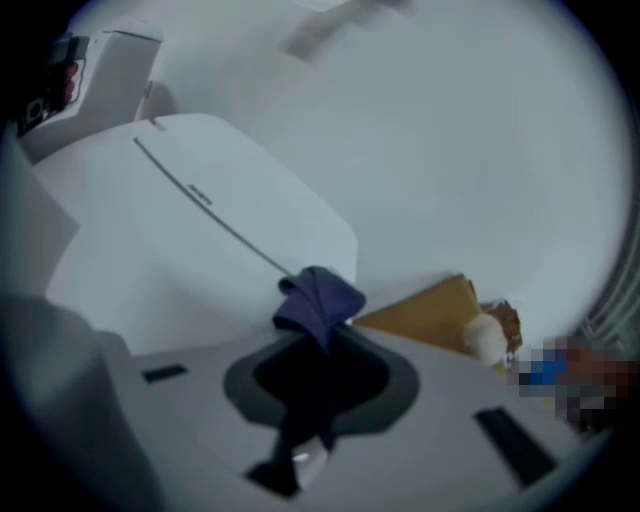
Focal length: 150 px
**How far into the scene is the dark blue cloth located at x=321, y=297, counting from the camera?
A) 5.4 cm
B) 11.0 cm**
B)

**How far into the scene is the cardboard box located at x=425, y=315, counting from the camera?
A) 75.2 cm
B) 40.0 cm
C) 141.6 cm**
B)

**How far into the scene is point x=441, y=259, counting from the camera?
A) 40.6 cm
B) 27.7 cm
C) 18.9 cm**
A)

